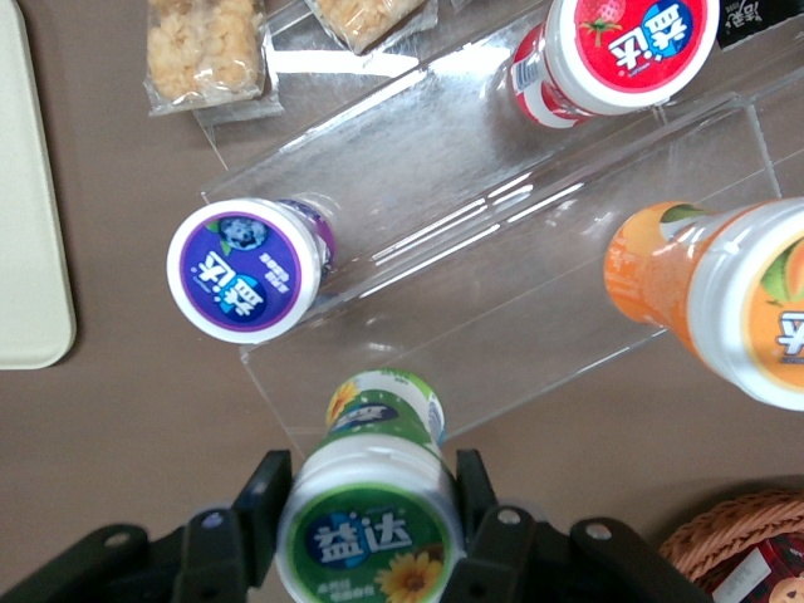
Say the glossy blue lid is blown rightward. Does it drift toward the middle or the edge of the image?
the middle
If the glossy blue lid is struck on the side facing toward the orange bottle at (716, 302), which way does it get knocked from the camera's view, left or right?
left
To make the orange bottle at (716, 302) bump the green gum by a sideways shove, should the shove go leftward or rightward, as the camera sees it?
leftward
